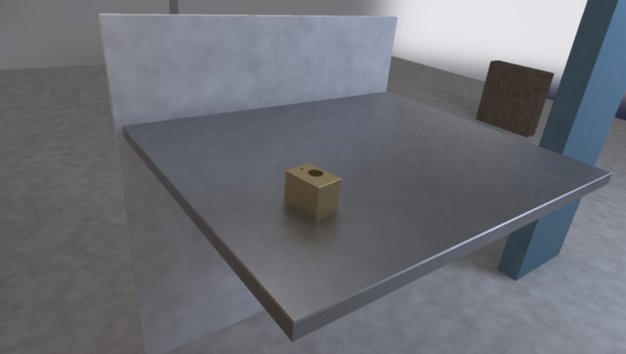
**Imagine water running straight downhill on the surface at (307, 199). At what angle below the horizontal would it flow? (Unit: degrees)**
90

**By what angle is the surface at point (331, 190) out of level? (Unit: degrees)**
90

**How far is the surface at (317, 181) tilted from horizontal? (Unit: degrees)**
0

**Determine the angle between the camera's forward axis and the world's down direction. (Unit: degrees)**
64

